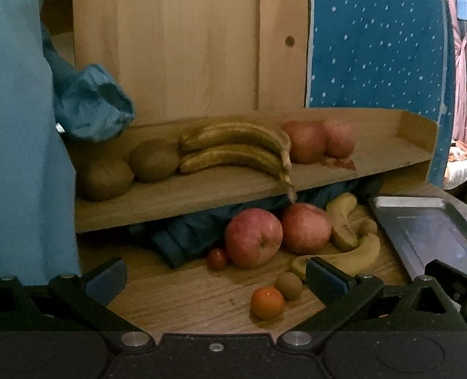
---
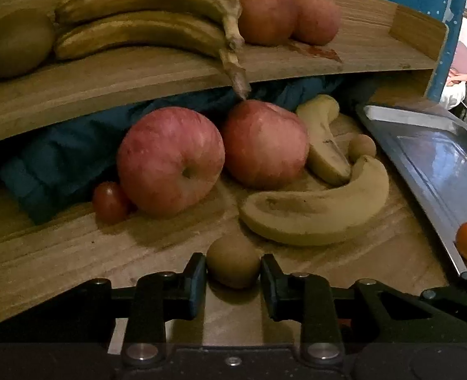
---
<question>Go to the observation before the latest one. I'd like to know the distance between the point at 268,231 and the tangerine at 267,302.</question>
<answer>Approximately 0.079 m.</answer>
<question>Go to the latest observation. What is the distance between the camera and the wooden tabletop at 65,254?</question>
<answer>Approximately 0.163 m.</answer>
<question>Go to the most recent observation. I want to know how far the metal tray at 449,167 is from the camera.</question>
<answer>Approximately 0.291 m.</answer>
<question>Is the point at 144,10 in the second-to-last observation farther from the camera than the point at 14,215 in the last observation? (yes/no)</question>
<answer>Yes.</answer>
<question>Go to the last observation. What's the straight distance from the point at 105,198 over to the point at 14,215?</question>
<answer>Approximately 0.075 m.</answer>
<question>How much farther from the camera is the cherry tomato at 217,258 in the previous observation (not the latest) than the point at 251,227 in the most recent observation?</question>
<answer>0.109 m.</answer>
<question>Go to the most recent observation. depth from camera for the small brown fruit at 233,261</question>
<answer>Approximately 0.144 m.</answer>
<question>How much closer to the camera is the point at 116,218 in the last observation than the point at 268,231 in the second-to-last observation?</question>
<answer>0.107 m.</answer>
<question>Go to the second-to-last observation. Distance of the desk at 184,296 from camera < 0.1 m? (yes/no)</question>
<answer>No.</answer>
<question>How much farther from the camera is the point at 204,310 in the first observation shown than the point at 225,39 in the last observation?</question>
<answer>0.043 m.</answer>
